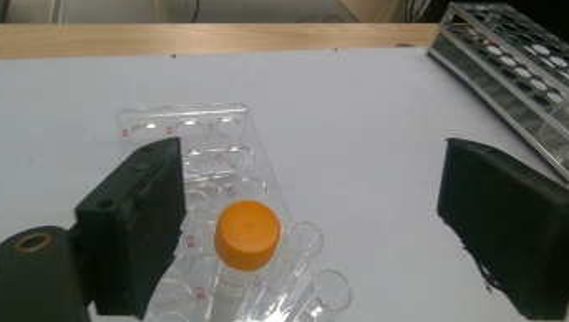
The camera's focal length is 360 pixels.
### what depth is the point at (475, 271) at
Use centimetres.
approx. 27.2 centimetres

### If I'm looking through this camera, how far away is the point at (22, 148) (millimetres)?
approx. 259 millimetres

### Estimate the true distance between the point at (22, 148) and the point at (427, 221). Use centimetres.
approx. 31.7 centimetres

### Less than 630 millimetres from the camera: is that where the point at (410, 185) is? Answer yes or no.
yes

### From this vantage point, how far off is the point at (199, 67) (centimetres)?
approx. 37.1 centimetres

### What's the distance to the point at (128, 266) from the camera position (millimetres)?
approx. 66 millimetres

